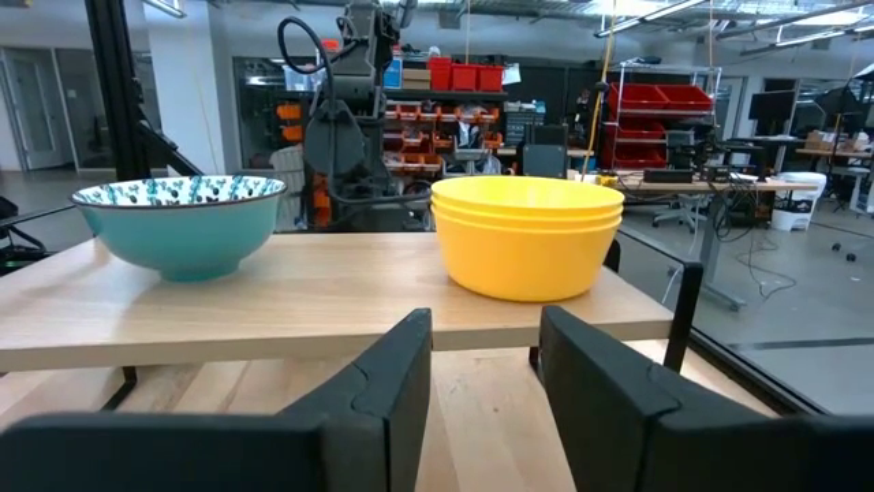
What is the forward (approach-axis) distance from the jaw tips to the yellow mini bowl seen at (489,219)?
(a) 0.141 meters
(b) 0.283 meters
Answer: a
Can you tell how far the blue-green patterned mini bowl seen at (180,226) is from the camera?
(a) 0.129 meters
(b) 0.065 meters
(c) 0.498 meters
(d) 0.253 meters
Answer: d
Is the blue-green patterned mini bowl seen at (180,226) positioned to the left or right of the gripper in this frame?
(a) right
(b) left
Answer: b
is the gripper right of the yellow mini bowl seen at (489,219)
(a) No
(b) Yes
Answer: a
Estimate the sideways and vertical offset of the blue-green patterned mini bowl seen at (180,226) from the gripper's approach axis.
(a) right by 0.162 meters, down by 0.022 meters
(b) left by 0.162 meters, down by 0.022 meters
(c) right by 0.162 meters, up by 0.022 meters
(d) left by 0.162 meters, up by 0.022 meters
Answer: b
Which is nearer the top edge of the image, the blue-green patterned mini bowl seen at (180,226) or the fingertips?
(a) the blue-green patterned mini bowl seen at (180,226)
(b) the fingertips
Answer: a
